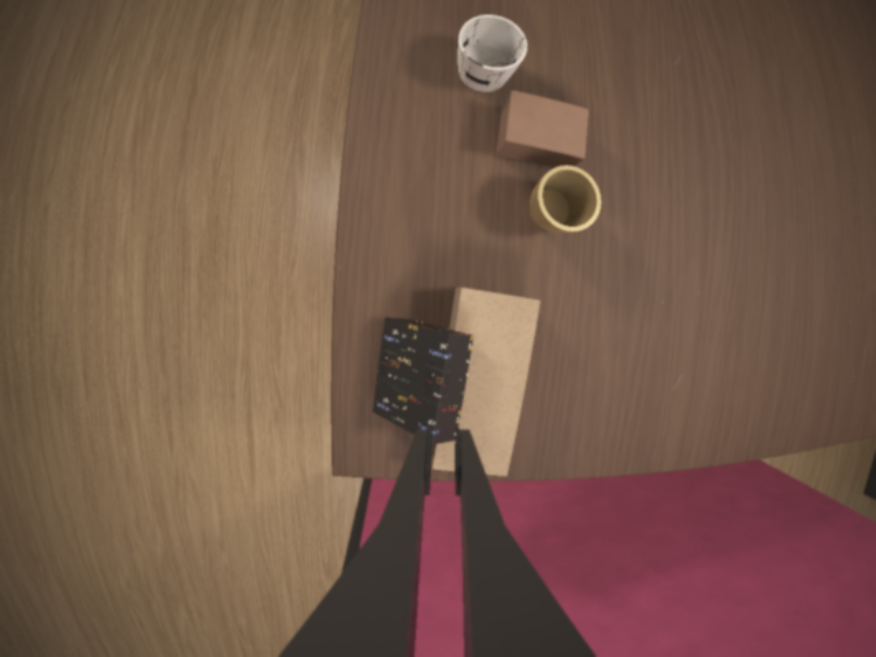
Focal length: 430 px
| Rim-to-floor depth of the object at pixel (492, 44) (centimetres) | 4 |
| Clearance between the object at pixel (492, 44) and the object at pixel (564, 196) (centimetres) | 8 |
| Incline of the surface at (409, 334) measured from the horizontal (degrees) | 51 |
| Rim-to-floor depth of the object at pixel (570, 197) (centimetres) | 4 |
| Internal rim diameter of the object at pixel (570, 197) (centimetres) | 4 |
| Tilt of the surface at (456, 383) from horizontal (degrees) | 39 |
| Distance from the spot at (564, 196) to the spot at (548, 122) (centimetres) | 6 |
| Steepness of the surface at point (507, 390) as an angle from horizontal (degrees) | 0 |
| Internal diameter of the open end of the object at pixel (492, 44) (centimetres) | 5 |
